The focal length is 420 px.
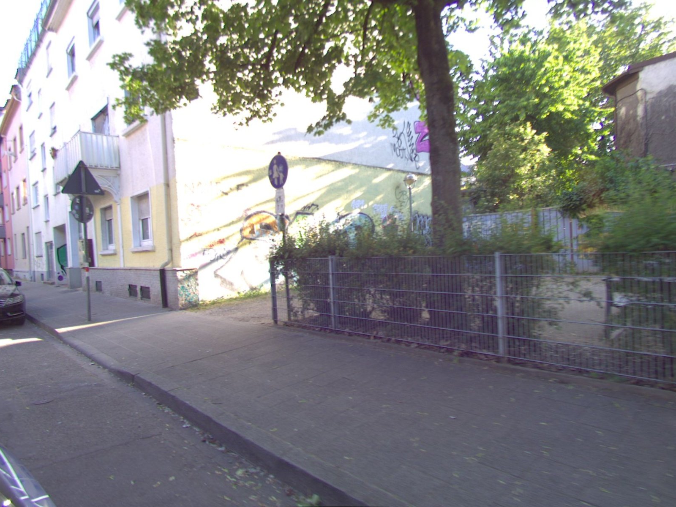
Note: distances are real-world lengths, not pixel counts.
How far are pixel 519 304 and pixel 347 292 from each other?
111 inches

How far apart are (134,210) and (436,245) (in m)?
10.1

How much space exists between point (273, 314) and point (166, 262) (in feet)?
11.3

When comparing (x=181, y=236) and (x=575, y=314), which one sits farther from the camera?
(x=181, y=236)

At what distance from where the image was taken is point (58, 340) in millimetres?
8029

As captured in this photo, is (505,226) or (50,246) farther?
(50,246)

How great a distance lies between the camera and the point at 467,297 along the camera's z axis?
4703 mm

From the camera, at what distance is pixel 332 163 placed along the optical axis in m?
13.4

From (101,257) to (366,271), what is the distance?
12778 millimetres

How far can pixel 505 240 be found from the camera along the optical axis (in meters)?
4.54

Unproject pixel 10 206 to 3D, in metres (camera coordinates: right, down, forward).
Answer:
(-25.54, -3.56, 33.08)

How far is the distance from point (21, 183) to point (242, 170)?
24.8 metres

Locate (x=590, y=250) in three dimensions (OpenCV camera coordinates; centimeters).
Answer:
(228, -2, 379)

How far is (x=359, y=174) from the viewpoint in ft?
46.6

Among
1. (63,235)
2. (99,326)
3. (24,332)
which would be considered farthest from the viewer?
(63,235)

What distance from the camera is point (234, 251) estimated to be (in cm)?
1094

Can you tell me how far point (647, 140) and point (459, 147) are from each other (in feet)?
51.5

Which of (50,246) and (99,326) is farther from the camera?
(50,246)

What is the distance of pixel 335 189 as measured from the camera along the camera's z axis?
44.0 feet

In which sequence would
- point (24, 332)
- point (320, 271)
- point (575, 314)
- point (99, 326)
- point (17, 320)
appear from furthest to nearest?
1. point (17, 320)
2. point (24, 332)
3. point (99, 326)
4. point (320, 271)
5. point (575, 314)

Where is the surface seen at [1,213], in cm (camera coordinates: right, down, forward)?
(-3033, -348, 3813)

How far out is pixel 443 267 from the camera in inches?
209

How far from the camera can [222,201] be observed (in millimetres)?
10718
